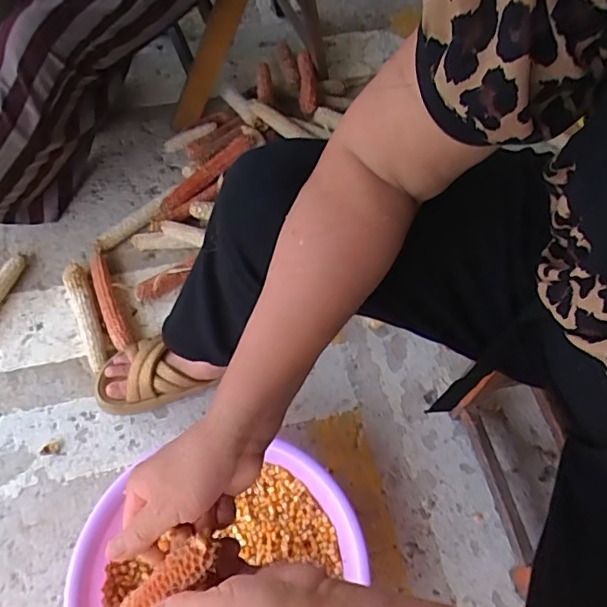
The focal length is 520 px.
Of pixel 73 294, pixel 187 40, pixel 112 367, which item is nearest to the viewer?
pixel 112 367

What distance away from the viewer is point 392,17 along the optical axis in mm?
1192

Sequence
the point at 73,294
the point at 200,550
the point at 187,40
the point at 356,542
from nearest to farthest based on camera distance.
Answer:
the point at 200,550 → the point at 356,542 → the point at 73,294 → the point at 187,40

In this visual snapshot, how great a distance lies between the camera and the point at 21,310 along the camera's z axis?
0.859 metres

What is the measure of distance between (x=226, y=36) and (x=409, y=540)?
86.1cm

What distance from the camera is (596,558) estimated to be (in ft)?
1.190

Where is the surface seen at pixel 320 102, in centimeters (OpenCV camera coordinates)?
(3.4, -40.5, 104.7)

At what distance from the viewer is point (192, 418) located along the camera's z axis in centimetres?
78.4

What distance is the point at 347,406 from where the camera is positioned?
0.805m

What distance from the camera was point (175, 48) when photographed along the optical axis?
1148mm

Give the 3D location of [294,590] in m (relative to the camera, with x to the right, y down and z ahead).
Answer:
(-0.005, 0.169, 0.306)

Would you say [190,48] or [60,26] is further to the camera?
[190,48]

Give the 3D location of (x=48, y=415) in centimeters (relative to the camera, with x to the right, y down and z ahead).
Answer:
(-38.1, 16.8, 77.7)

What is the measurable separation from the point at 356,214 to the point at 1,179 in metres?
0.697

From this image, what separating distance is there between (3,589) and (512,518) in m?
0.668

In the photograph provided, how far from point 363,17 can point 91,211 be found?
2.501ft

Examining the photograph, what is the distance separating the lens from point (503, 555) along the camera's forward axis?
0.707 metres

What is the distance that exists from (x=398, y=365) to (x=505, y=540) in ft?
0.937

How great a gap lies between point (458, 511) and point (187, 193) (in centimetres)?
67.1

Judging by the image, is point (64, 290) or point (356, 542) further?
point (64, 290)

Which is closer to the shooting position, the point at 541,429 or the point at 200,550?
the point at 200,550

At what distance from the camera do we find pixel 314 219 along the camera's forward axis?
0.347 m

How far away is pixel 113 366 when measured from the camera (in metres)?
0.759
